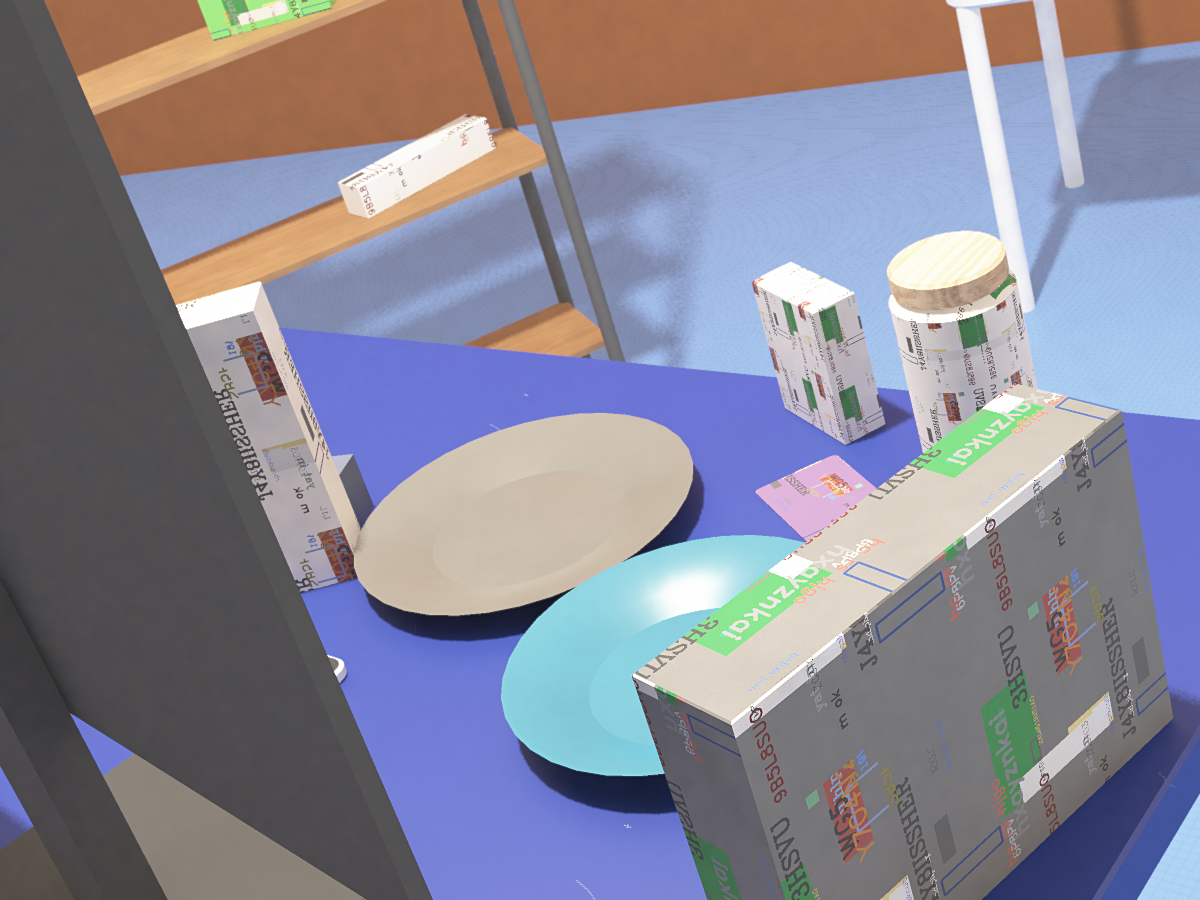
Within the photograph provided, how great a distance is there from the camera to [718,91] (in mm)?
3575

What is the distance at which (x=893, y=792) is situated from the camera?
2.384 feet

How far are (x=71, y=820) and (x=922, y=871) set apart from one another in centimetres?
38.0

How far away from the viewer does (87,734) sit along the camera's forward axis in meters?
1.078

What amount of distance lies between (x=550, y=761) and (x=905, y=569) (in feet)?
0.947

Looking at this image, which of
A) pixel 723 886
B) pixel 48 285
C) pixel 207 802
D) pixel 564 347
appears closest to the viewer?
pixel 48 285

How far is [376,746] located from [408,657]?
2.97 inches

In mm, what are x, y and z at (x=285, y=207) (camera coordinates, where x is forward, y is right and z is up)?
(3755, -621, 479)

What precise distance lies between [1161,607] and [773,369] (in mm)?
1714

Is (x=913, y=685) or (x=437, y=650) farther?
(x=437, y=650)

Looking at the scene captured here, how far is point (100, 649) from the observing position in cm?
76.1

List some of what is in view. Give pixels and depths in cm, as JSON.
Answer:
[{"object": "plate", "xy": [523, 514], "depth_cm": 114.5}]

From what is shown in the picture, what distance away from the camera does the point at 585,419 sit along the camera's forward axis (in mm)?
1199

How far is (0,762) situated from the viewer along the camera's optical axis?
0.883 metres

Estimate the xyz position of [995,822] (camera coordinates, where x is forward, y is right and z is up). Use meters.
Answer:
(0.773, 0.161, -0.152)

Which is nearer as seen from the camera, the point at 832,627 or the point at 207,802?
the point at 832,627

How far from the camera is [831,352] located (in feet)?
3.575

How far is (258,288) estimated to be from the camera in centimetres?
108.1
